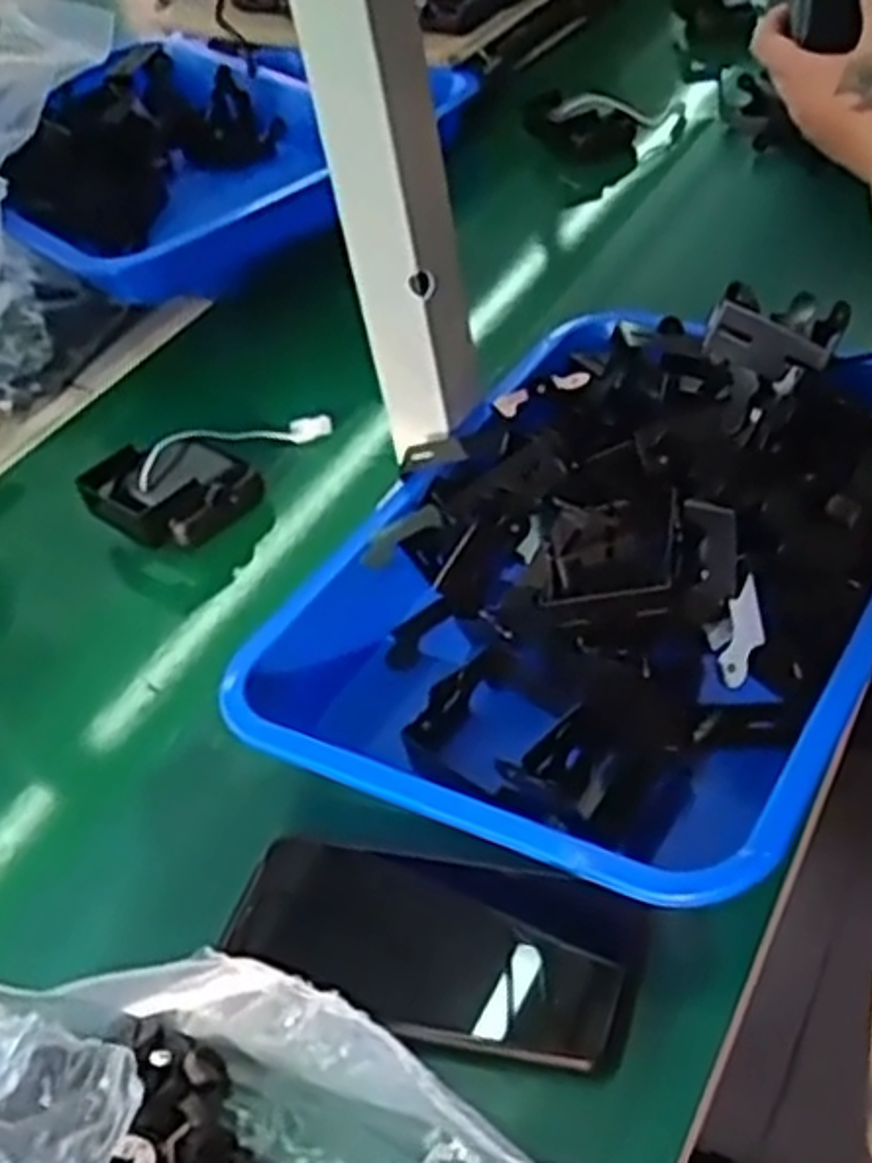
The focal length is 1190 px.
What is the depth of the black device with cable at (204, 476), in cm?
70.7
